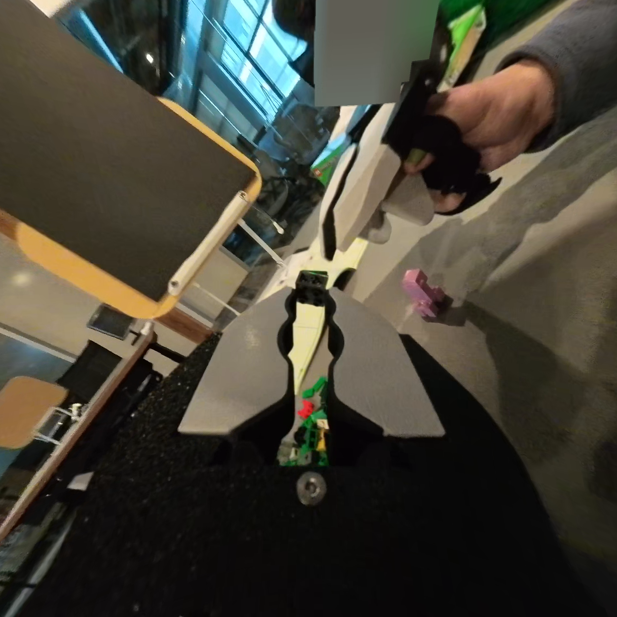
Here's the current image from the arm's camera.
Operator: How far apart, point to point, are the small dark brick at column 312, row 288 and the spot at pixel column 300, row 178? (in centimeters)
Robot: 402.3 centimeters.
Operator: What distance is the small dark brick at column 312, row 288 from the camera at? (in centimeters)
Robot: 13.4 centimeters.
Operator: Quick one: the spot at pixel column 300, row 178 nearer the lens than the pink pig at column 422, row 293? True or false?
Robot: False.
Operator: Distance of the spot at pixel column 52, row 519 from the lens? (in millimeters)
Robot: 3203 millimeters.
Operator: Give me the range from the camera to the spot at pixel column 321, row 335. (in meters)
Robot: 0.333 meters.
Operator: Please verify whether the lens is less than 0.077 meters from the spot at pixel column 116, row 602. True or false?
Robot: True.
